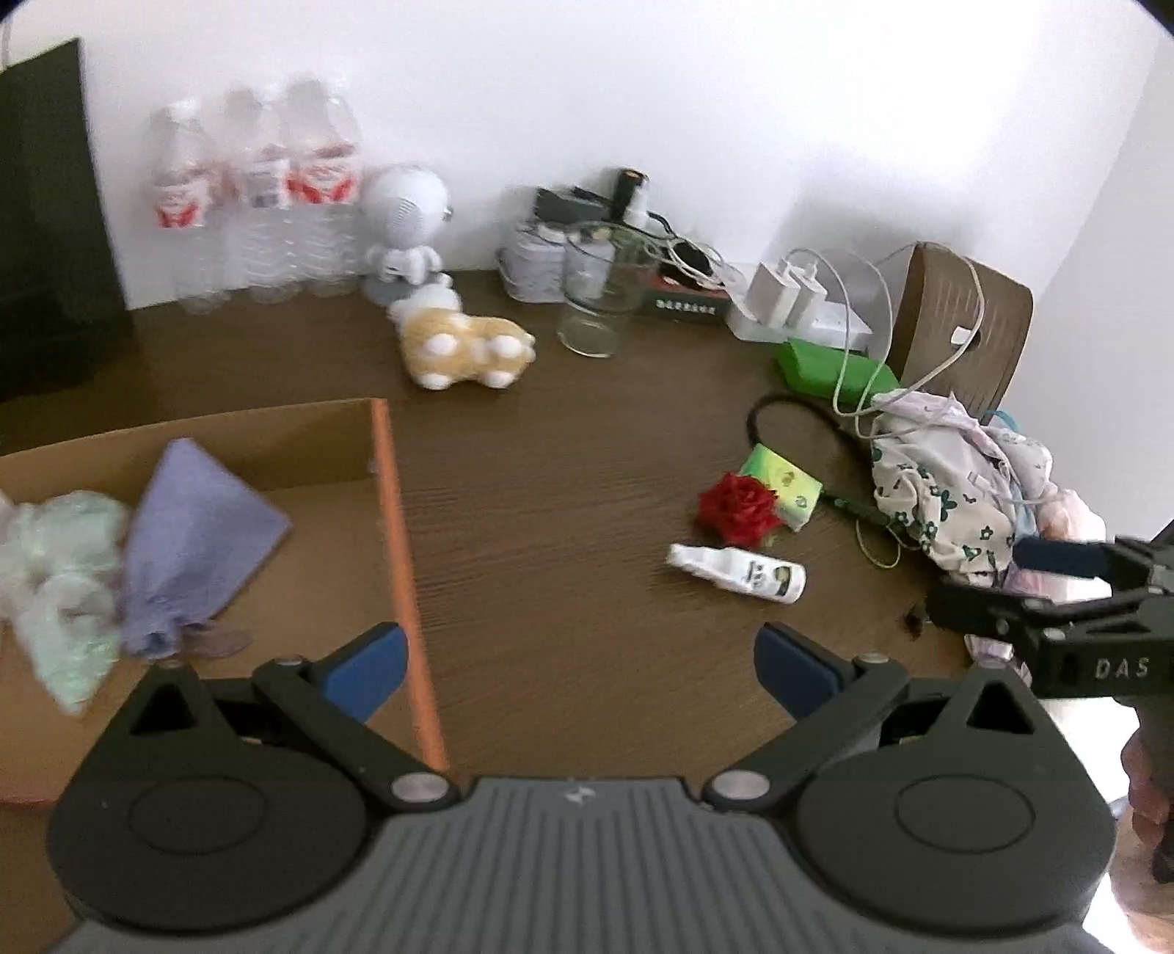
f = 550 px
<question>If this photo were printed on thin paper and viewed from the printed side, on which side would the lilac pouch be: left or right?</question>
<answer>left</answer>
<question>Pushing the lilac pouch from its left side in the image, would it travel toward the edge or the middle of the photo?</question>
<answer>the middle</answer>
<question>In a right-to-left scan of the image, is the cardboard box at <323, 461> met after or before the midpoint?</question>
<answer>after</answer>
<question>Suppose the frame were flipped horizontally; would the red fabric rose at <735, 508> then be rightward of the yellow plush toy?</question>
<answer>no</answer>
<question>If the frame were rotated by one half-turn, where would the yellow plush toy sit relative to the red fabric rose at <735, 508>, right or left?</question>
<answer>right</answer>
